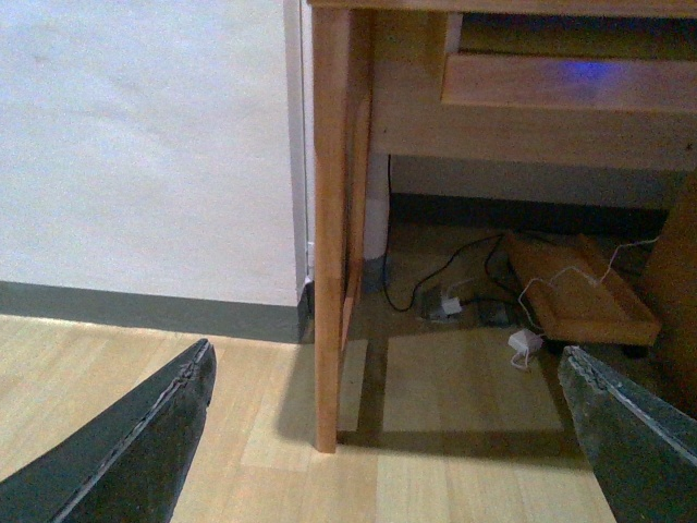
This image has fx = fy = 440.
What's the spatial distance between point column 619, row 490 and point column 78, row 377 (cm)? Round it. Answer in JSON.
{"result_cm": 109}
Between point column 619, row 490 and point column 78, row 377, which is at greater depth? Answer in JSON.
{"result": "point column 78, row 377"}
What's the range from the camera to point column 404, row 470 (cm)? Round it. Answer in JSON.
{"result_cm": 76}
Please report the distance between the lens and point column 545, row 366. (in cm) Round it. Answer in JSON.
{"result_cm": 100}
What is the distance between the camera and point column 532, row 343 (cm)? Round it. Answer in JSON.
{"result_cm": 102}
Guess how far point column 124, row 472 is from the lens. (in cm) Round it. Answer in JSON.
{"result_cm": 7}
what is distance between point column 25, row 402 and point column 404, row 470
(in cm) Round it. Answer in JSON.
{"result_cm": 78}
